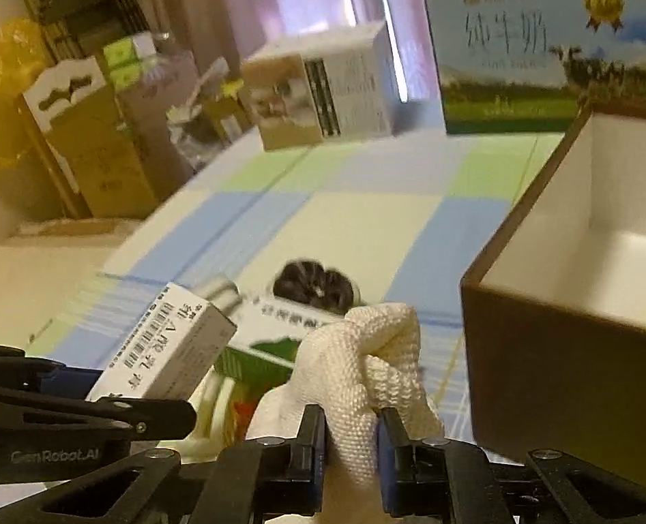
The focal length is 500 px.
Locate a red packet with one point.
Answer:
[241, 409]

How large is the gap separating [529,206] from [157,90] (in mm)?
1255

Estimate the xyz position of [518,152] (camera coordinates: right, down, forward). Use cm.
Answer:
(21.9, -12.7, 54.0)

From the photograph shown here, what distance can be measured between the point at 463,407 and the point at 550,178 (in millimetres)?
148

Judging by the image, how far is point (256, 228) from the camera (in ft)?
1.76

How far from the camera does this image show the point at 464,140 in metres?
0.59

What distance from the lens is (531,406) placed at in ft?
0.72

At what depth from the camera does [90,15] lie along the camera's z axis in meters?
1.66

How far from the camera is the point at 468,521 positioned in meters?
0.06

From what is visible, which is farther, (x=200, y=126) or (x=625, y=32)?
(x=200, y=126)

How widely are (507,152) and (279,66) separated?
30.3 centimetres

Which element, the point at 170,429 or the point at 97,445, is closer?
the point at 97,445

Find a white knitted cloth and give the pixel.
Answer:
[365,371]

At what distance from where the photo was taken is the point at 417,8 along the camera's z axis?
1.42 metres

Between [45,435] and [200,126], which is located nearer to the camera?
[45,435]

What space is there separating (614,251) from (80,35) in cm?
190.5

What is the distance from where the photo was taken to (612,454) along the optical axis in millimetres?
199

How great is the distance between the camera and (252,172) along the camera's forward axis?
65.8cm

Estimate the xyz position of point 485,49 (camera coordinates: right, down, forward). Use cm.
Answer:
(18.2, -24.7, 52.9)
